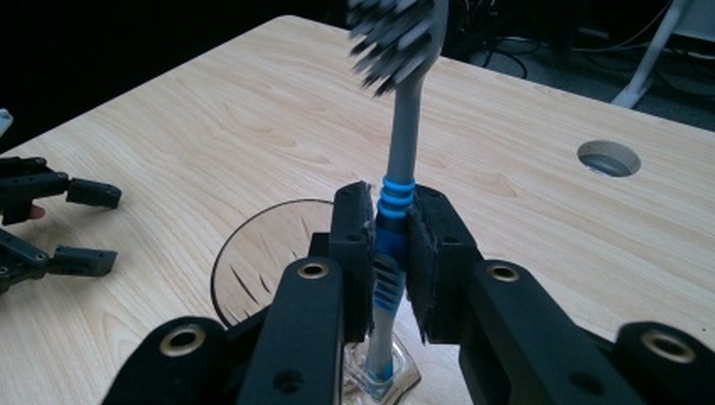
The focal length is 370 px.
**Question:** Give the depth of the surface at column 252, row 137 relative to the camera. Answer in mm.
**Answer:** Somewhere near 403 mm.

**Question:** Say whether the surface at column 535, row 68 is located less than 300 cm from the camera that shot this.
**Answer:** Yes

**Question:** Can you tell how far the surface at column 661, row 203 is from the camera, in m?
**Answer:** Approximately 0.289 m.

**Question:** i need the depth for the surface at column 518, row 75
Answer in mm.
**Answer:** Maybe 1595 mm.

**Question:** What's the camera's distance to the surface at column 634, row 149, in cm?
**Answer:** Maybe 33.0 cm.

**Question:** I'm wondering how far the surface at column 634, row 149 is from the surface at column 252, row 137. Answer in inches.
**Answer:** Close to 14.8 in.

